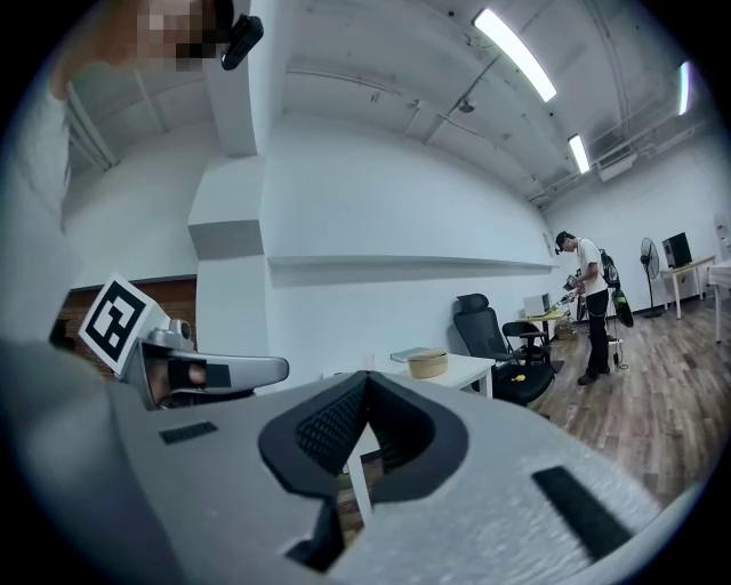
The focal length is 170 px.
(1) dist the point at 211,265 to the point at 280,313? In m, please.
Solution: Just about 0.510 metres.
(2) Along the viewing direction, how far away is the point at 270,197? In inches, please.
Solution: About 39.8 inches from the camera.
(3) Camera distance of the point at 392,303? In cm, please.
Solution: I'd say 133.0 centimetres.
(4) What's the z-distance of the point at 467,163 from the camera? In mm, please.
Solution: That's 2186 millimetres.
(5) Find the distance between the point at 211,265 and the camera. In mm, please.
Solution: 787 millimetres, roughly.
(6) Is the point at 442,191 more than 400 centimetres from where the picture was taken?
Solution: no
